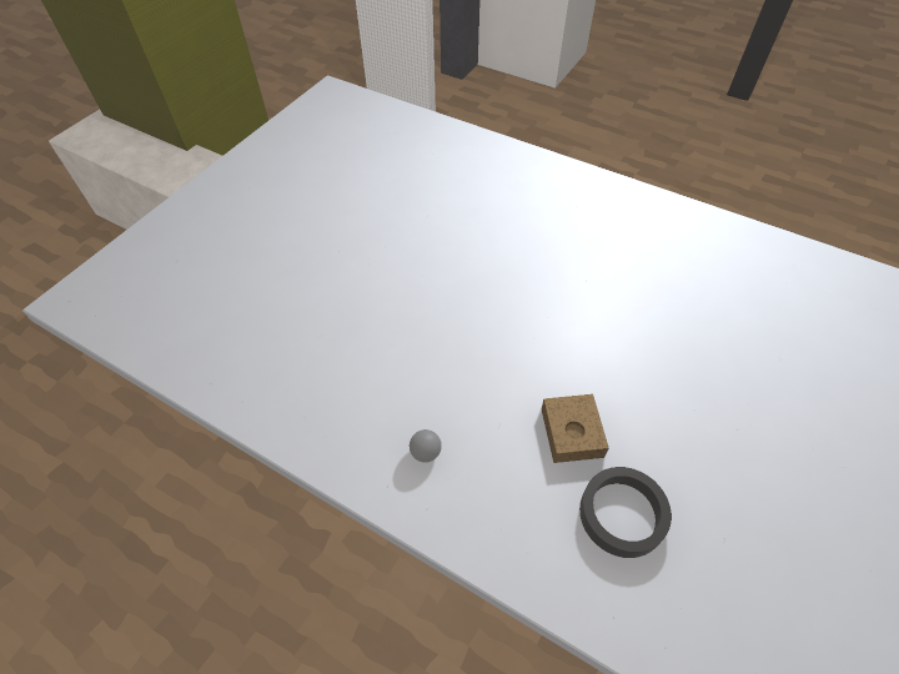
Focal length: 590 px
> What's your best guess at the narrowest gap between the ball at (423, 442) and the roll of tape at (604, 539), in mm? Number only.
176
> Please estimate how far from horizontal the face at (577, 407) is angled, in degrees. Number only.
0
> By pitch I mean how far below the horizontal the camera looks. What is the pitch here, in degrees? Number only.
54
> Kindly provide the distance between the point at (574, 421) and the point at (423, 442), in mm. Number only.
190
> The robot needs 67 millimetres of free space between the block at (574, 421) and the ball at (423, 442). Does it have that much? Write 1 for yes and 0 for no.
1
